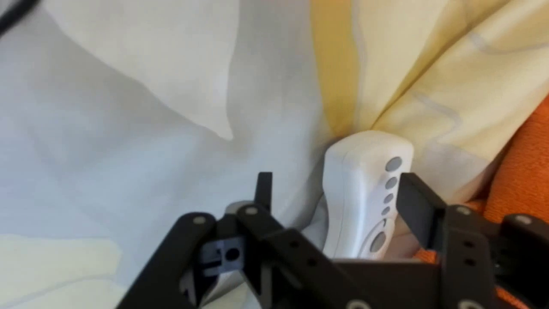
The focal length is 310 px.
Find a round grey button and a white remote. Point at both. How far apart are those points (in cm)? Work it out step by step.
Round grey button: pixel (380, 238), depth ≈ 18.1 cm
White remote: pixel (369, 158), depth ≈ 15.4 cm
Offset across the image ≈ 4.9 cm
Depth offset = 18.1 - 15.4 = 2.7 cm
Straight-line distance = √(offset across the image² + depth offset²) = √(4.9² + 2.7²) = 5.6 cm
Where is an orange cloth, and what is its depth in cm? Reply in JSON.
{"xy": [519, 187], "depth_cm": 19.8}
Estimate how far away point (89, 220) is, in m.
0.18
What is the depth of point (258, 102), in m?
0.17
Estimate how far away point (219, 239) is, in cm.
11.1
